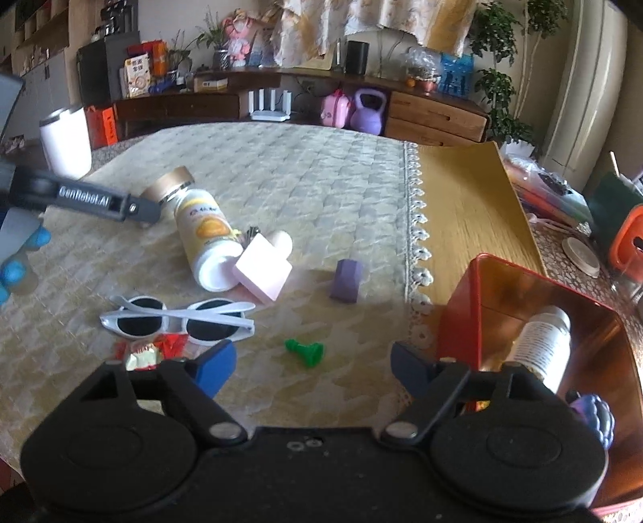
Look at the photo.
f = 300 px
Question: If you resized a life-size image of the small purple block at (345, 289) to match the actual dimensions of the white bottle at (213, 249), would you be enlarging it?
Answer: yes

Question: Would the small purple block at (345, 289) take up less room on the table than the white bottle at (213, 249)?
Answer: yes

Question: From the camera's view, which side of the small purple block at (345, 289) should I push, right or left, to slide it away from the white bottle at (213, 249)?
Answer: left

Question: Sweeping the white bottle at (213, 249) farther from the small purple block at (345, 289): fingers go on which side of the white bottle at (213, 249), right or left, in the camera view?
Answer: right

